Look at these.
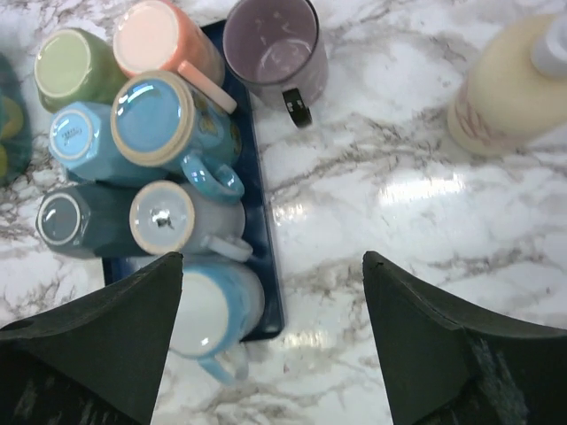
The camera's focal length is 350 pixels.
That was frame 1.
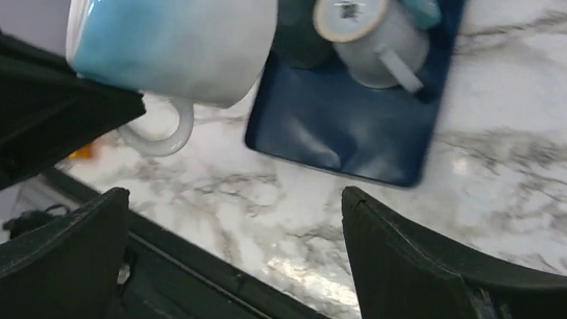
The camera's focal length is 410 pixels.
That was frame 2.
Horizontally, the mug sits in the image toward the right.
